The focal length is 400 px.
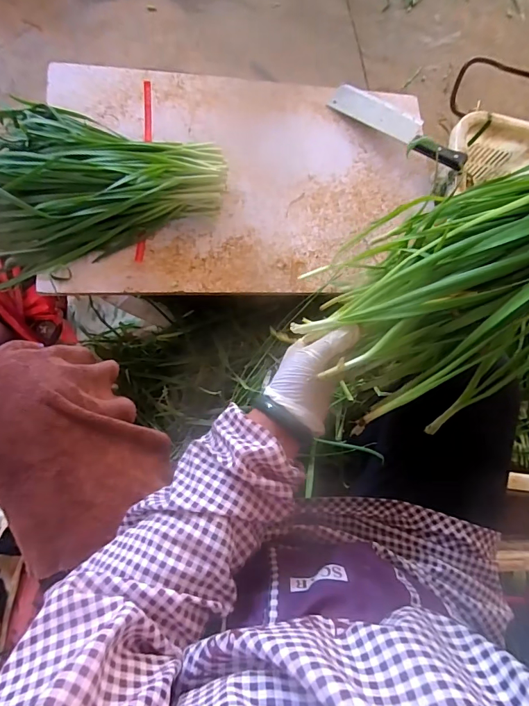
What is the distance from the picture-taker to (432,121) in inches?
48.13

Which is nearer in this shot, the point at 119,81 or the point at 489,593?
the point at 489,593

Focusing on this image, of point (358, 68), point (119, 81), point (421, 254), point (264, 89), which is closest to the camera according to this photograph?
point (421, 254)

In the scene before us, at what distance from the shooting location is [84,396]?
0.413 metres

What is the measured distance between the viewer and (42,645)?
0.265 metres

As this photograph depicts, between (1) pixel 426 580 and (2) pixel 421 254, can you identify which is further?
(1) pixel 426 580

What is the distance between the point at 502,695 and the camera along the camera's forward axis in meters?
0.236

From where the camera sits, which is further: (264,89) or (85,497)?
(264,89)

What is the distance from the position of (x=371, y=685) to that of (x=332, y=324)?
27.3cm

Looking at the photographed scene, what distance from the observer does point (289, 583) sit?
36.0 centimetres

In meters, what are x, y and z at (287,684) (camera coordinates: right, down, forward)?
(0.013, 0.195, 0.233)

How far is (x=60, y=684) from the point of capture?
8.32 inches

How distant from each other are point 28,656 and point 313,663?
192mm

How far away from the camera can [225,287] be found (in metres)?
0.635

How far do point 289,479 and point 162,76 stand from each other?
0.713 m

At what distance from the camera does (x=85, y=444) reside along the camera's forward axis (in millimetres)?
397

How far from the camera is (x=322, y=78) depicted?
1161 mm

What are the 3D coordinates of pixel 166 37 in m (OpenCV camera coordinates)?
(-0.268, -0.865, 1.091)

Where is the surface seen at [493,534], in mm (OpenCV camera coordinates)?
(264, 209, 456)

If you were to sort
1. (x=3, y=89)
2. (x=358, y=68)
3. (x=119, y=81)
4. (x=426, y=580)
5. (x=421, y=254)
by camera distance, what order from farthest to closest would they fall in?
(x=358, y=68)
(x=3, y=89)
(x=119, y=81)
(x=426, y=580)
(x=421, y=254)

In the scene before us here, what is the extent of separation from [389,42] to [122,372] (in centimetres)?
125.4

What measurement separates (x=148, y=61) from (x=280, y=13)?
0.445m

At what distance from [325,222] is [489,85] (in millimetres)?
956
